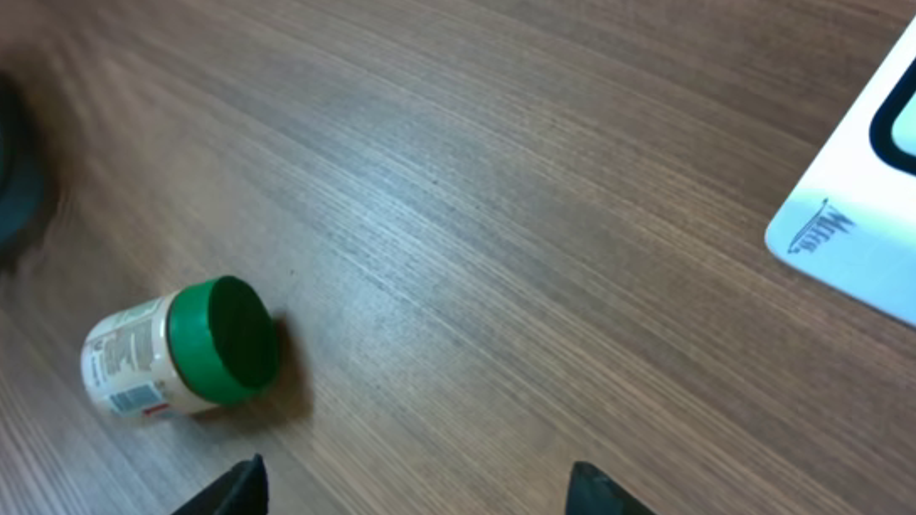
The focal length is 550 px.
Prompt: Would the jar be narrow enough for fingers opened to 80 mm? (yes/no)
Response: Yes

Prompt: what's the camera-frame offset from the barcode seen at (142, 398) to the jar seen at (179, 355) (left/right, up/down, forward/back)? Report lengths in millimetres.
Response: Right by 23 mm, up by 23 mm, back by 10 mm

